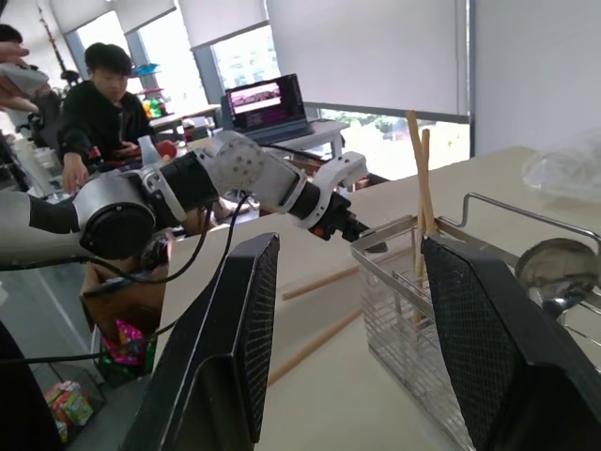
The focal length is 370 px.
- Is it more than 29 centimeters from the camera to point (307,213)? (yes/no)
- Yes
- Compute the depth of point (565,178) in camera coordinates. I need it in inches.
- Approximately 23 inches
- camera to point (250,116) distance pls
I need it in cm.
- Approximately 154 centimeters
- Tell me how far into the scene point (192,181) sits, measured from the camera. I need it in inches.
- Approximately 15 inches
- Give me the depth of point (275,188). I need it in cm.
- Approximately 43 centimeters
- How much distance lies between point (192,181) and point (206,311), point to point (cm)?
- Approximately 32 centimeters
